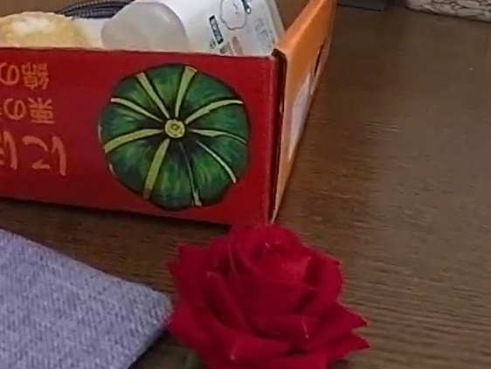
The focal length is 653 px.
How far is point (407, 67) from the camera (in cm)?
44.8
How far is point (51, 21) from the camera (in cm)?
29.9
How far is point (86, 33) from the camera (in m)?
0.31
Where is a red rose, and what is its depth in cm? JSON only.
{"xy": [265, 308], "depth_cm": 18.6}
